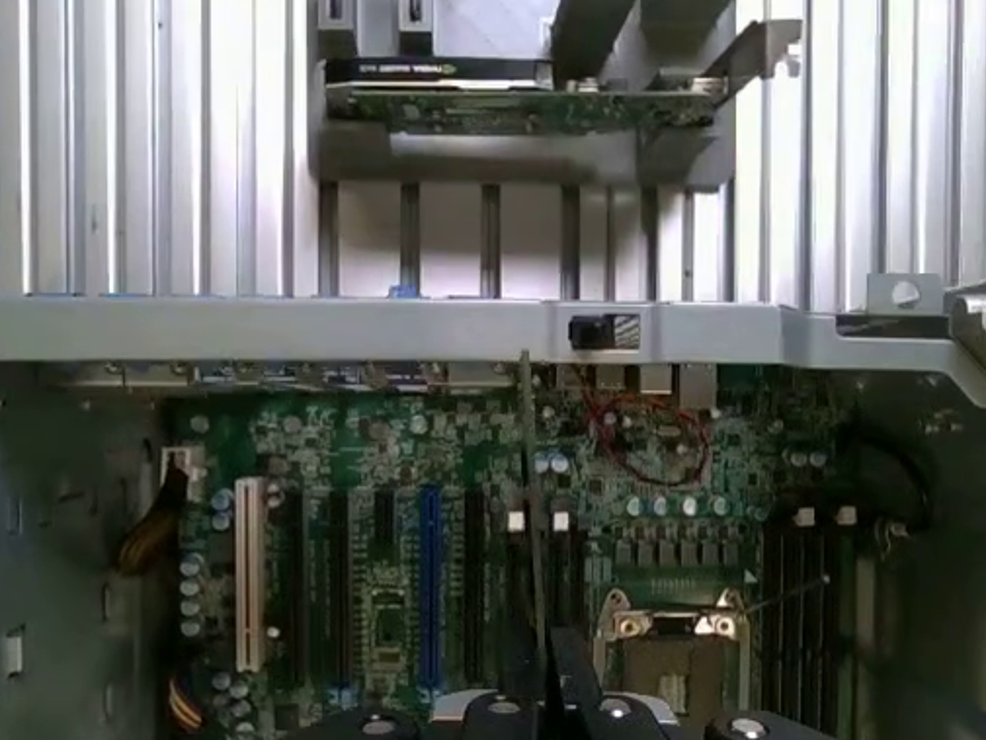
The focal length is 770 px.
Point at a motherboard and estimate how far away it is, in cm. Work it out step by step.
Location: (354, 526)
Opposite edges: (178, 574), (765, 540)
Size in the image = sqrt((765 - 178)**2 + (574 - 540)**2) = 588 px
Actual size ~ 27.6 cm
Distance = focal length * actual size / size in the image = 770 * 27.6 / 588 = 36.1 cm
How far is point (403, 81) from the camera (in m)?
0.295
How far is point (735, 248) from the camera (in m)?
0.390
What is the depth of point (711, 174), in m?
0.383
